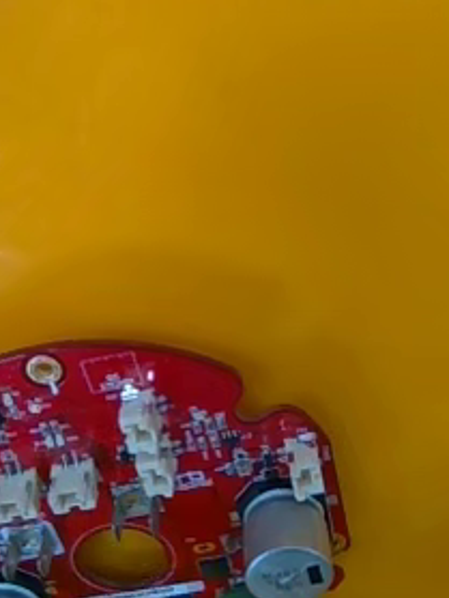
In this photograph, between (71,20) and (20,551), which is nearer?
(71,20)

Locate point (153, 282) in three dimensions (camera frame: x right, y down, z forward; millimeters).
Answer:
(-13, -3, 158)

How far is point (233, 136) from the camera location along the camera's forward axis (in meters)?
0.147

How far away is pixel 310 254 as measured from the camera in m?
0.156

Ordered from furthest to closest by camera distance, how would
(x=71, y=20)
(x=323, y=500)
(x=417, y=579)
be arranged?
(x=417, y=579) → (x=323, y=500) → (x=71, y=20)

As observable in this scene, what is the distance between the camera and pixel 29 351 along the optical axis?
146mm

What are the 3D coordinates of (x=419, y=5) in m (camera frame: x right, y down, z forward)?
(0.032, -0.049, 0.138)

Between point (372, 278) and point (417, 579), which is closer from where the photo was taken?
point (372, 278)

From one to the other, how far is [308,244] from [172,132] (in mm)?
32

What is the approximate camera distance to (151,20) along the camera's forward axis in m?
0.139

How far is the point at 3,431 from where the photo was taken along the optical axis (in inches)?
6.08

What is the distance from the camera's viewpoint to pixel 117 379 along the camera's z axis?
14.8cm

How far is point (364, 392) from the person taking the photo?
16.7 centimetres

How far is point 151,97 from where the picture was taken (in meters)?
0.144

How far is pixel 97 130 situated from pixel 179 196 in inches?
0.73

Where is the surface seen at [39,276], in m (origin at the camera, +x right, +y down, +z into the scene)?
(-0.034, -0.004, 0.157)

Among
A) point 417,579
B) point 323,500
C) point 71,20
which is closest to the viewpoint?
point 71,20

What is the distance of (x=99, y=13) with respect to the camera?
0.138m

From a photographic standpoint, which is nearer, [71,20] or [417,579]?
[71,20]

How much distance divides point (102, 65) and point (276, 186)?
3.7 cm

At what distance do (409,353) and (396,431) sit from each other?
1.8 centimetres

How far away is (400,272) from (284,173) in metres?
0.029

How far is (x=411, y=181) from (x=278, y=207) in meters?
0.024
